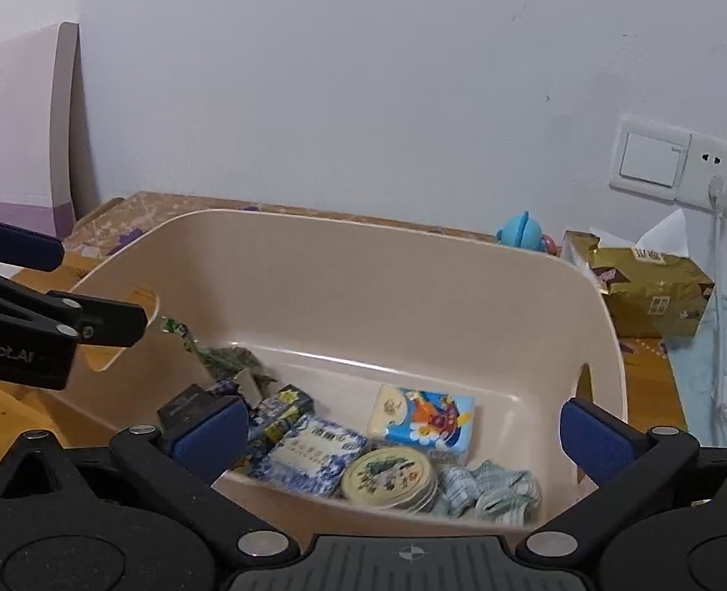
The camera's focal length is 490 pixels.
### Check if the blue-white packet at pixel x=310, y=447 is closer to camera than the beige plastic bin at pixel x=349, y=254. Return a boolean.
true

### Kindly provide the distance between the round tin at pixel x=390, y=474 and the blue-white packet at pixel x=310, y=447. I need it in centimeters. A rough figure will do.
5 cm

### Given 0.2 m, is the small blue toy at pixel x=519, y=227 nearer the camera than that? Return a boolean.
false

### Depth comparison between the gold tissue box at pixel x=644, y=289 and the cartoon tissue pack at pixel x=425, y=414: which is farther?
the gold tissue box

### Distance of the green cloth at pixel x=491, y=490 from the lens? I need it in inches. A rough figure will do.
10 in

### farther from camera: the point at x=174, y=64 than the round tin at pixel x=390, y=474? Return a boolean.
true

